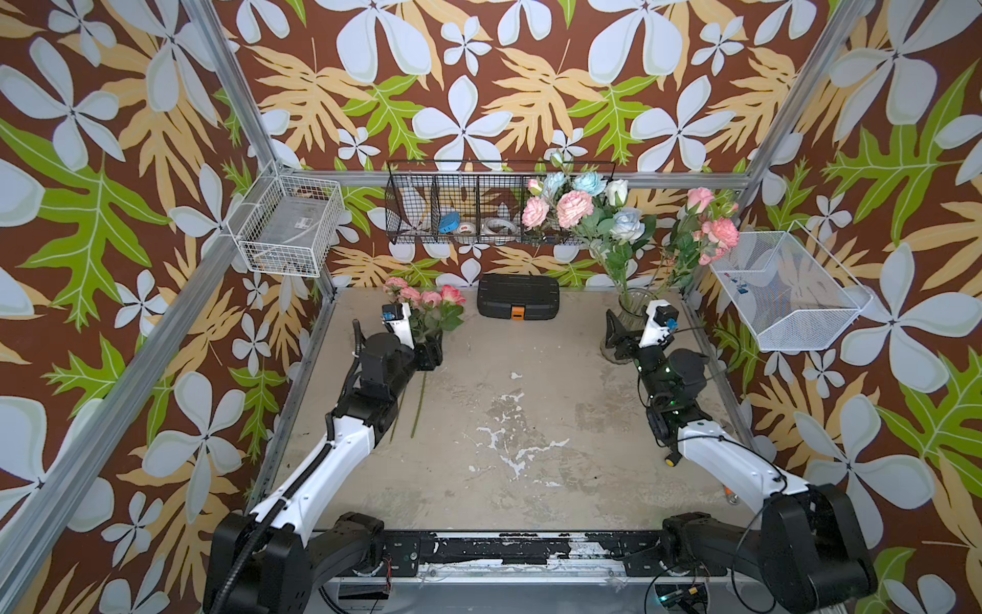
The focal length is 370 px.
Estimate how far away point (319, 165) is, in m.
0.94
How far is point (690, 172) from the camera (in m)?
0.95
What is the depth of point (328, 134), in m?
0.88
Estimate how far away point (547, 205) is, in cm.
76.6
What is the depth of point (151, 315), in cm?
59.9
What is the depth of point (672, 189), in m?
0.99
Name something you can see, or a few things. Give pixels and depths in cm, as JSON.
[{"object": "blue object in basket", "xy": [448, 223], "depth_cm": 97.1}, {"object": "tape roll in basket", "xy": [500, 225], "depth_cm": 100.2}, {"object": "black wire basket back", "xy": [435, 202], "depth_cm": 98.6}, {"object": "white wire basket", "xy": [288, 225], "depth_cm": 87.1}, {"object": "black tool case orange latch", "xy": [503, 297], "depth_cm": 114.6}, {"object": "black base rail", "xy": [396, 554], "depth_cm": 75.2}]
